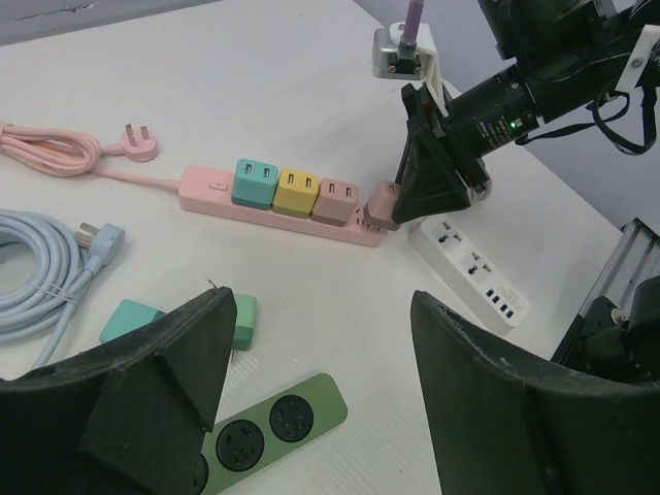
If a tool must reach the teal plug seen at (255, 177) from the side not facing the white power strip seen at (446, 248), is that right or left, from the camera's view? left
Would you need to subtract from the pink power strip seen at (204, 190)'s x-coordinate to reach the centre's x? no
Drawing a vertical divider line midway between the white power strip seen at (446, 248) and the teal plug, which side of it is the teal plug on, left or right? left
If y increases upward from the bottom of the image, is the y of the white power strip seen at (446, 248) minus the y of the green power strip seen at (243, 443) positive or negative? positive
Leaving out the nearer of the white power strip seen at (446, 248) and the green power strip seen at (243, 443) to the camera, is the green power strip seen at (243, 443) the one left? no
